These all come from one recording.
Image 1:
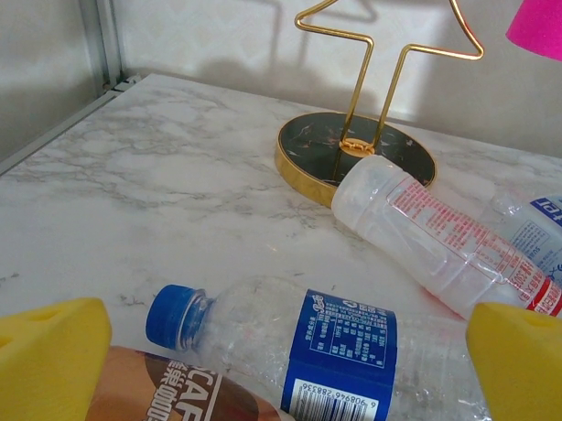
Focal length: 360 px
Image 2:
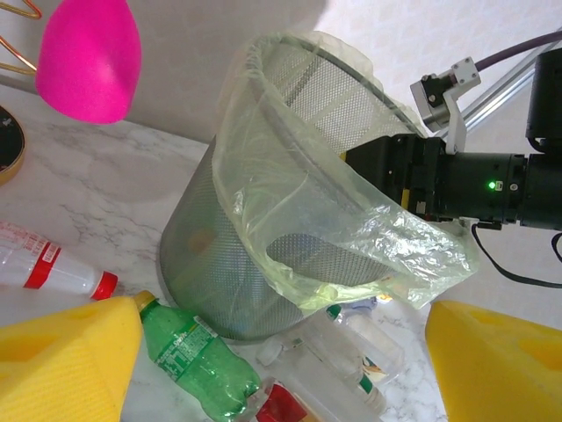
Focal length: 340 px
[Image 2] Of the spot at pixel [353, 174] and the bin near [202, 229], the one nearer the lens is the spot at pixel [353, 174].
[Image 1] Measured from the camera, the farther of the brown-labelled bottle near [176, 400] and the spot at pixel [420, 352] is the spot at pixel [420, 352].
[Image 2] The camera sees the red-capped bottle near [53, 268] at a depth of 0.322 m.
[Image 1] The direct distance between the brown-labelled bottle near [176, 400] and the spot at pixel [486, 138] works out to 0.483 m.
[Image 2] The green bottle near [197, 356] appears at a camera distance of 0.341 m.
